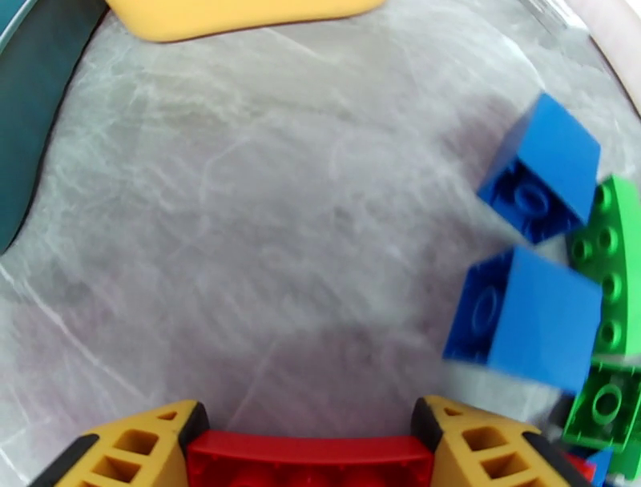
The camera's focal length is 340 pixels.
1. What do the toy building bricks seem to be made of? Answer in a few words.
Hard, shiny plastic
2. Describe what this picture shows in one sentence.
Yellow and black gripper fingers hold a red toy brick over a grey marbled surface, with blue and green bricks lying to the right.
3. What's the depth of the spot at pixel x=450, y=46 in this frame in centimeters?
The camera is 12.5 cm from the spot at pixel x=450, y=46.
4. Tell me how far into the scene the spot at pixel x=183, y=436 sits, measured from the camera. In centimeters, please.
7.1 cm.
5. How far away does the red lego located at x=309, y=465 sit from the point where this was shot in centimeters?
6.7 cm or so.
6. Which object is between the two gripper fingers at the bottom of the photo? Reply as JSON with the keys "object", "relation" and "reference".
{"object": "red toy brick", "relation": "between", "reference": "gripper fingers"}
